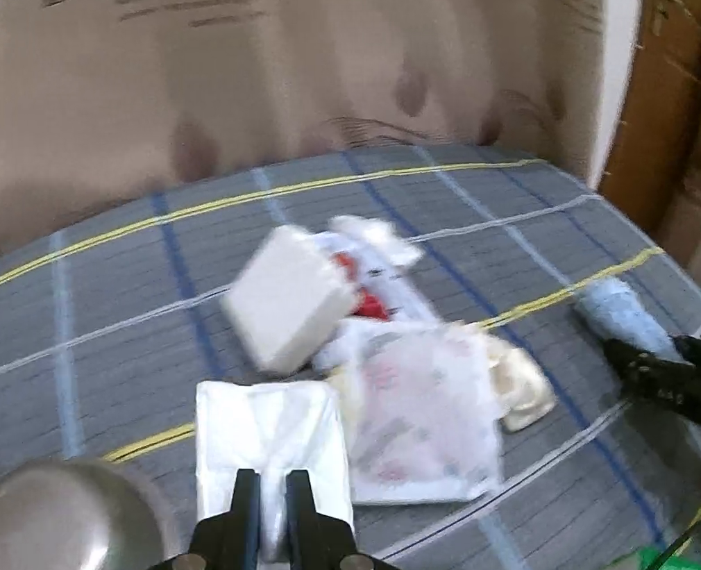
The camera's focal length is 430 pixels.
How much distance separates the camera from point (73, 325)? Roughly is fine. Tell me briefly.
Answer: About 28 cm from the camera.
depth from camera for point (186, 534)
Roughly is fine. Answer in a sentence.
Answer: It's about 18 cm away.
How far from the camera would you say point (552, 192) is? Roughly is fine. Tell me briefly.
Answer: Approximately 50 cm.
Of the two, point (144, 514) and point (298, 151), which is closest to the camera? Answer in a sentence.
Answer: Point (144, 514) is in front.
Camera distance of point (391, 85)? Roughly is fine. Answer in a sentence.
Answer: The camera is 47 cm from point (391, 85).
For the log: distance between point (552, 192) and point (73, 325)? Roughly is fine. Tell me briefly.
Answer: Roughly 55 cm.
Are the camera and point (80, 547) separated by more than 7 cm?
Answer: Yes.
